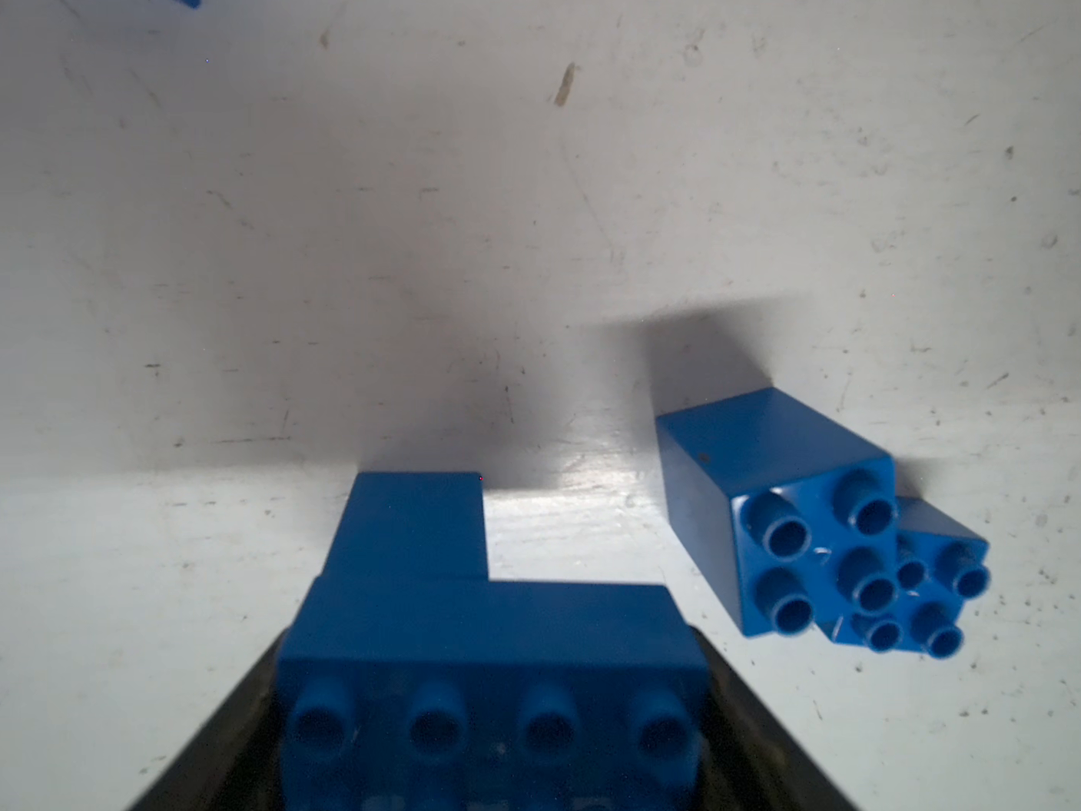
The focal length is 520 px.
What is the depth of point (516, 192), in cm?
11.5
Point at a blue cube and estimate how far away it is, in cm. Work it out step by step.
Pixel: (407, 530)
Edge pixels: (338, 525), (484, 526)
Size in pixels = √((484 - 338)² + (526 - 525)²) = 146 px
Real size ≈ 3.0 cm
Depth = focal length × real size / size in pixels = 520 × 3.0 / 146 = 10.7 cm
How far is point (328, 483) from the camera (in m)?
0.131
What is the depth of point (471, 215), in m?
0.116
